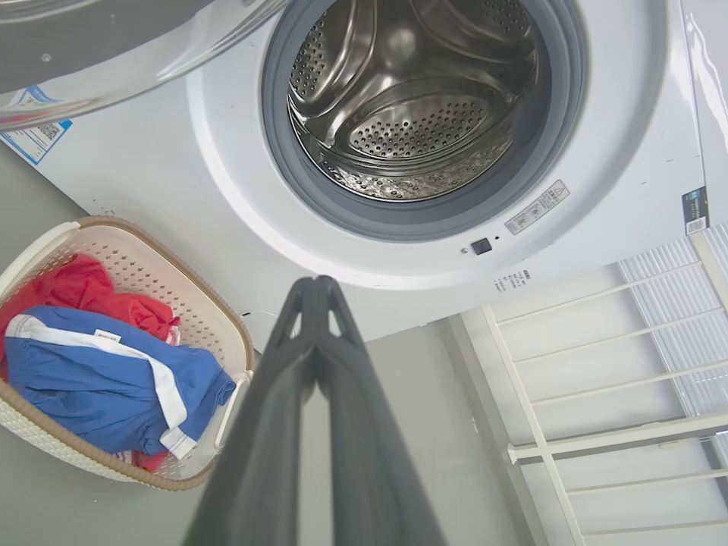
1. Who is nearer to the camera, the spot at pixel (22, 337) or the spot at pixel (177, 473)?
the spot at pixel (22, 337)
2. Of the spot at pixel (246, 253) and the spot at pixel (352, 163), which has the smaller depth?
the spot at pixel (246, 253)
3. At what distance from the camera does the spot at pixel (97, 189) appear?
about 47.6 cm
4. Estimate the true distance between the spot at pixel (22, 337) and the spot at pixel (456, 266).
about 53.0 cm
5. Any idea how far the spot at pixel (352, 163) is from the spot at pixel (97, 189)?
about 51.4 cm
